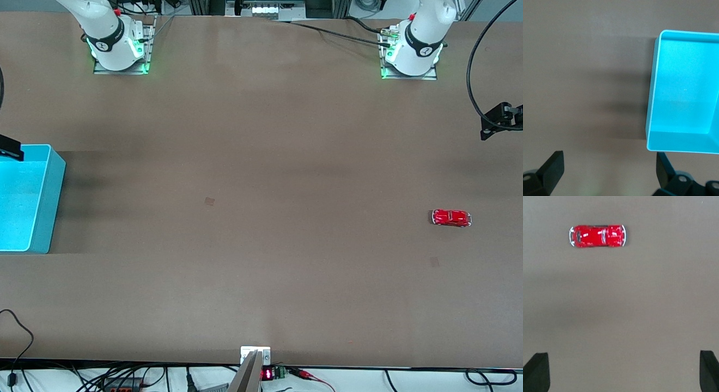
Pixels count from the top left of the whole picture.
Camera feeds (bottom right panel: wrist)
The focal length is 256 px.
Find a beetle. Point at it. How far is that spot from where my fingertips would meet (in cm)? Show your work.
Where the fingertips would meet: at (626, 356), depth: about 16.4 cm
Beetle: at (597, 236), depth: about 51.4 cm
Ahead = object depth - fingertip depth = 51.4 - 16.4 = 35.0 cm
Right of the fingertips: about -7.9 cm
Down from the fingertips: about -11.0 cm
Distance = sqrt(ahead^2 + right^2 + down^2) = sqrt(35.0^2 + (-7.9)^2 + (-11.0)^2) = 37.5 cm
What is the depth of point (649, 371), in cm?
59.9
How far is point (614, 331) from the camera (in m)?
0.580
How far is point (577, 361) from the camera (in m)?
0.593
